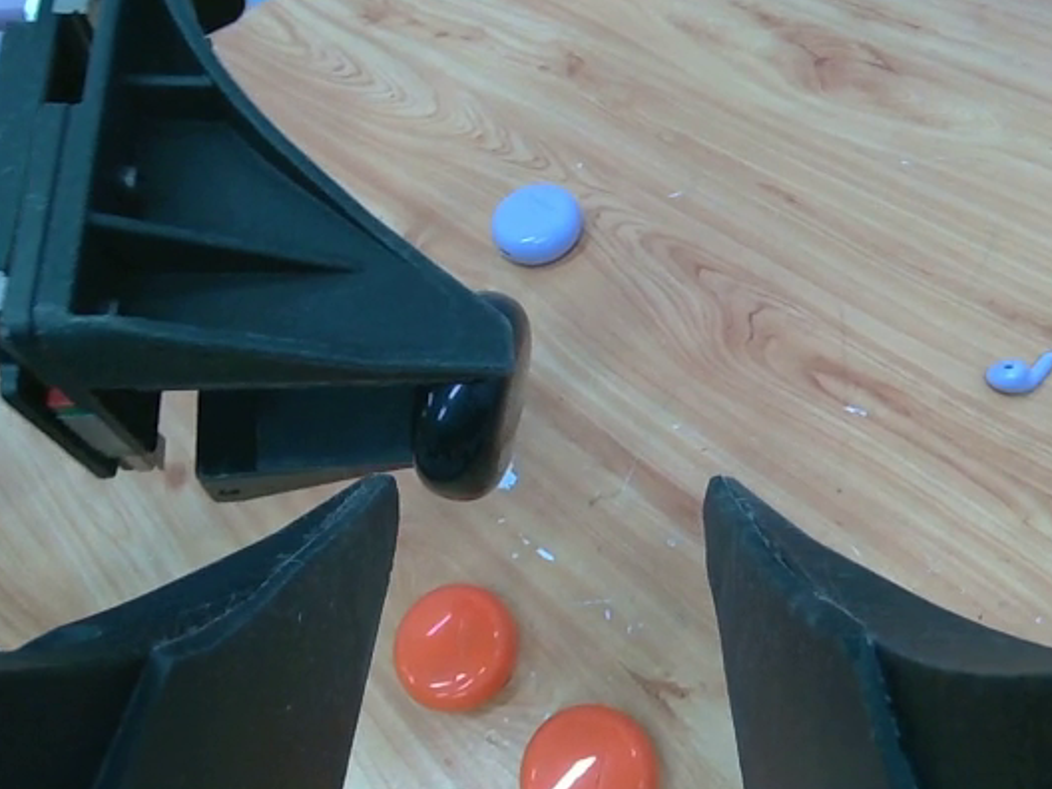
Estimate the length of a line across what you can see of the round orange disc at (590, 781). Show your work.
True size ≈ 4.8 cm
Edge pixels: (521, 781), (658, 781)
Apparent size = 658 − 521 = 137 px
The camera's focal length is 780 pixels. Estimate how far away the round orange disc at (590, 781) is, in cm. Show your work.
Depth = focal length × true size / apparent size = 780 × 4.8 / 137 = 27.3 cm
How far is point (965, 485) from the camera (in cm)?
32.2
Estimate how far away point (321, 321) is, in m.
0.151
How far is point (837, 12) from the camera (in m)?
0.504
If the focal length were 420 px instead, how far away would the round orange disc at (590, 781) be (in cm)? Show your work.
Depth = focal length × true size / apparent size = 420 × 4.8 / 137 = 14.7 cm
